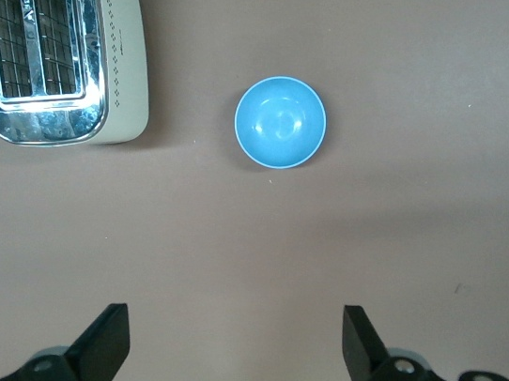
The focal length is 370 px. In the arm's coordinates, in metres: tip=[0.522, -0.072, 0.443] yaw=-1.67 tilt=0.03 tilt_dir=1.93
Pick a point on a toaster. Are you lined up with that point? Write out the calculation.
Toaster: pixel (55, 36)
Going straight down, the gripper lands at: (259, 200)
Gap right in the picture: about -0.239 m
Gap up in the picture: about 0.224 m
Picture right, in the arm's axes = (cos(yaw), sin(yaw)) = (cos(-1.67), sin(-1.67)) = (-0.099, -0.995)
Picture up, in the arm's axes = (-sin(yaw), cos(yaw)) = (0.995, -0.099)
Move = gap right * picture right + gap up * picture up = -0.239 * (-0.099, -0.995) + 0.224 * (0.995, -0.099) = (0.247, 0.216) m
Target = tip + move = (0.522, -0.072) + (0.247, 0.216) = (0.769, 0.144) m
Length of the move = sqrt(0.247^2 + 0.216^2) = 0.328 m
Lined up (within 0.02 m)? 0.328 >= 0.02, so no
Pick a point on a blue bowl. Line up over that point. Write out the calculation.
Blue bowl: pixel (279, 117)
Going straight down, the gripper lands at: (259, 200)
Gap right in the picture: about 0.033 m
Gap up in the picture: about 0.133 m
Picture right, in the arm's axes = (cos(yaw), sin(yaw)) = (cos(-1.67), sin(-1.67)) = (-0.099, -0.995)
Picture up, in the arm's axes = (-sin(yaw), cos(yaw)) = (0.995, -0.099)
Move = gap right * picture right + gap up * picture up = 0.033 * (-0.099, -0.995) + 0.133 * (0.995, -0.099) = (0.129, -0.046) m
Target = tip + move = (0.522, -0.072) + (0.129, -0.046) = (0.651, -0.118) m
Length of the move = sqrt(0.129^2 + (-0.046)^2) = 0.137 m
Lined up already (within 0.02 m)? 0.137 >= 0.02, so no
